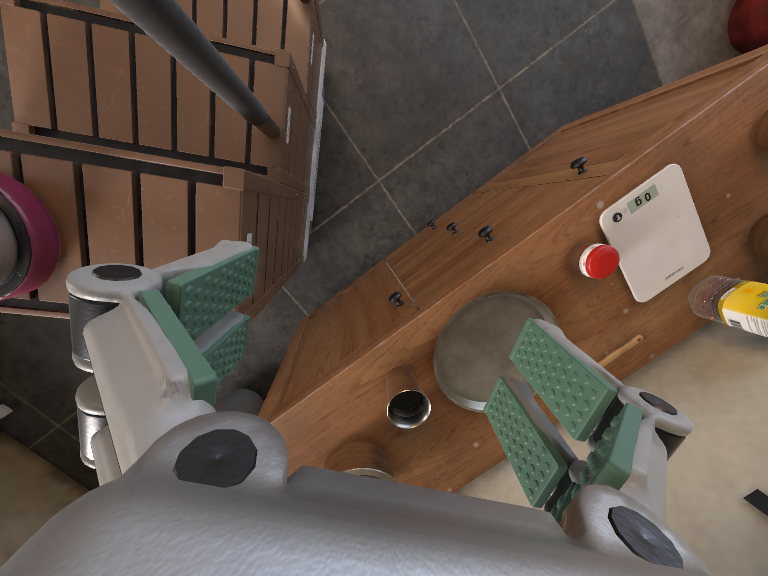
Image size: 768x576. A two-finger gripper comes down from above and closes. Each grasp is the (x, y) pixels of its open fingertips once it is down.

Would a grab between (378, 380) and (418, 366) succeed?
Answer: No

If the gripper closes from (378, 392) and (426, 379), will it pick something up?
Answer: Yes

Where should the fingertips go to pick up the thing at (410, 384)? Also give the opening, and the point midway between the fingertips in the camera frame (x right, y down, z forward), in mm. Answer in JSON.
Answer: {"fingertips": [[382, 392], [422, 378]], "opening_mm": 75, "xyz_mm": [33, 174, 527]}

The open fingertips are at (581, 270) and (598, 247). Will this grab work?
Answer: No

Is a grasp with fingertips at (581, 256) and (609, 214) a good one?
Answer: No

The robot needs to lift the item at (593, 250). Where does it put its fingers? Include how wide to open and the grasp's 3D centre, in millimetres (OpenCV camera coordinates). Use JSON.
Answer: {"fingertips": [[583, 280], [599, 237]], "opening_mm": 81, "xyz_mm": [383, -52, 544]}

